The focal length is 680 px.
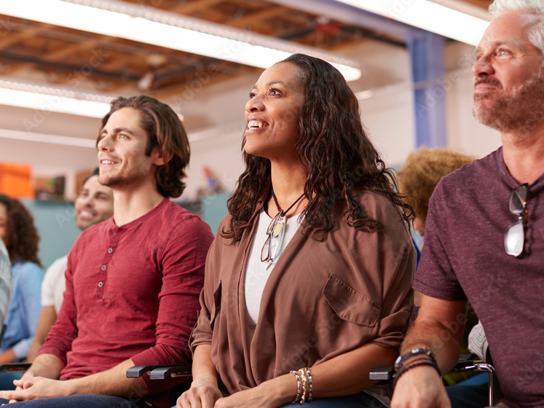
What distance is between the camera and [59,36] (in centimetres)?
829

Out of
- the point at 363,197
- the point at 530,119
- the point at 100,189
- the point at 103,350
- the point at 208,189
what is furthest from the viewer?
the point at 208,189

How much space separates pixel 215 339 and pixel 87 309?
62cm

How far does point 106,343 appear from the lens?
215 centimetres

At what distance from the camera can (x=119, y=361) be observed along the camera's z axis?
2112mm

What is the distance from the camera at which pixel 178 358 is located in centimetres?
203

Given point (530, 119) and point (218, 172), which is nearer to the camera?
point (530, 119)

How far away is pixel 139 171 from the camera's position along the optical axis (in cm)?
235

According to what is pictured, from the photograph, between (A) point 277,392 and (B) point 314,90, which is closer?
(A) point 277,392

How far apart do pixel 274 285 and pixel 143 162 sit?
2.92 feet

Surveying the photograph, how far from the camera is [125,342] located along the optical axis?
2.13m

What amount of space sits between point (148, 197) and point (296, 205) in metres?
0.71

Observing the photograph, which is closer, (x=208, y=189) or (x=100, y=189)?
(x=100, y=189)

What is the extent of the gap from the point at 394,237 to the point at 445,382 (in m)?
0.82

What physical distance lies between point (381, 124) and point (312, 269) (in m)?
7.13

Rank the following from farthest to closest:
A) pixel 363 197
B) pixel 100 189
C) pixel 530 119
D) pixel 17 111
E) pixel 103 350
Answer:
pixel 17 111 > pixel 100 189 > pixel 103 350 > pixel 363 197 > pixel 530 119

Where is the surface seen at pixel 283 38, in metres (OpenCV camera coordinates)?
(0.14, -2.07, 8.57)

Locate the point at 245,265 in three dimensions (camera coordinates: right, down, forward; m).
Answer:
(-0.07, 0.17, 1.83)

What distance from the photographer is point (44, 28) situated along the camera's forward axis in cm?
810

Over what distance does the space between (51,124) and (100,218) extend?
7.80m

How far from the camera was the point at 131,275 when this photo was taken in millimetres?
2158

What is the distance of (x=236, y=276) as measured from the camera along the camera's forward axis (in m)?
1.82

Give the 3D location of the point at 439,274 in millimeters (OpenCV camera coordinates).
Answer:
(387, 162, 1582)
